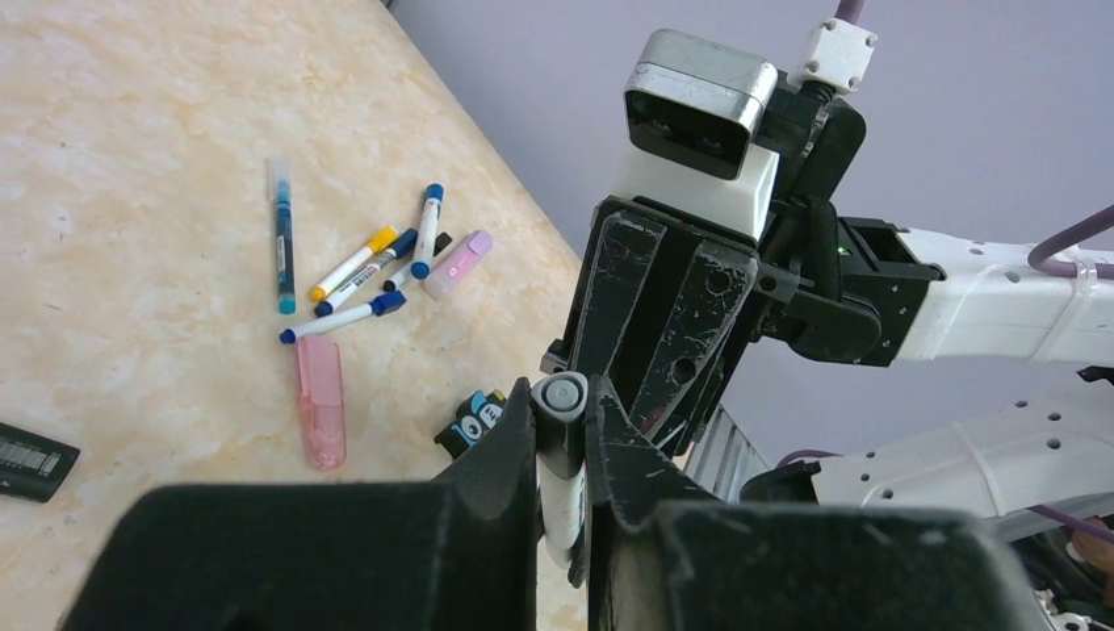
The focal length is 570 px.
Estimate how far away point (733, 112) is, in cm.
16.6
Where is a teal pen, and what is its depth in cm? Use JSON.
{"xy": [280, 164], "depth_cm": 43.6}
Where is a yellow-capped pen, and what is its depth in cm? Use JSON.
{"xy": [377, 243], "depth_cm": 45.0}
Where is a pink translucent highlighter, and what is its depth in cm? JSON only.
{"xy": [318, 354], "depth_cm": 35.0}
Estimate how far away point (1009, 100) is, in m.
0.552
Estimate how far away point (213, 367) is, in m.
0.311
